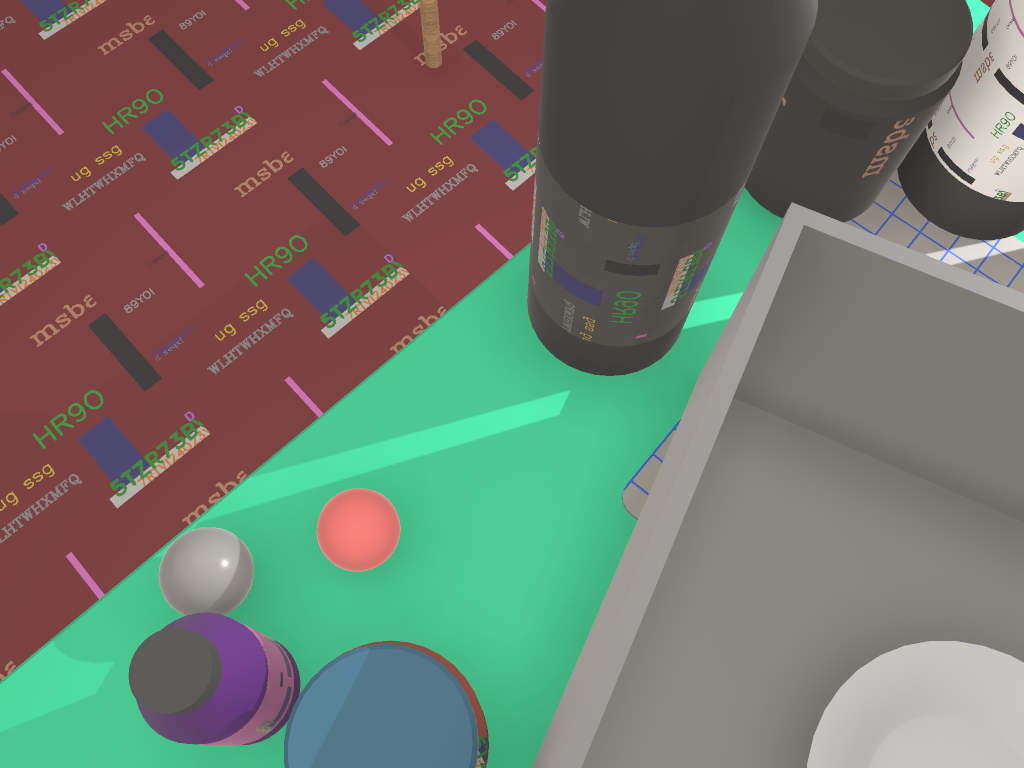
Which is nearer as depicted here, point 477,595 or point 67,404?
point 477,595

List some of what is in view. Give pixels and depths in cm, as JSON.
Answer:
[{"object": "ball", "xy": [358, 529], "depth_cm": 43.8}, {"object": "jar", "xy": [859, 102], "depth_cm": 44.1}]

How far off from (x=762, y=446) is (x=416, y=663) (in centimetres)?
22.8

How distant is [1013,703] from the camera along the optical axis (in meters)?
0.437

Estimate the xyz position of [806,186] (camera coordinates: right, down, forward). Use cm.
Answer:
(15.6, -10.5, 50.3)

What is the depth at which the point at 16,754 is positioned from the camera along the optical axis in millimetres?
437

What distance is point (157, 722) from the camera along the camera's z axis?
362 mm

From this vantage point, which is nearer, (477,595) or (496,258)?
(477,595)

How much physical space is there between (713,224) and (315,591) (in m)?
0.258

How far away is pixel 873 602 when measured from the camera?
46.5 centimetres

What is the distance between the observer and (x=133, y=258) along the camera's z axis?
1.453 m

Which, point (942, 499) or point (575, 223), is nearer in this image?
point (575, 223)

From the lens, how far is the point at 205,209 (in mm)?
1485

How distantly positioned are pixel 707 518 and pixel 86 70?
1.486 meters

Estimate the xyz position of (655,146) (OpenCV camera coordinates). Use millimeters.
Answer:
(48, -79, 317)

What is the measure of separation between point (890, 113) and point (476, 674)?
0.328m

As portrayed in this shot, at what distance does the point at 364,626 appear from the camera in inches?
18.12

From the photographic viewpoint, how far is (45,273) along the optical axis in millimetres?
1441
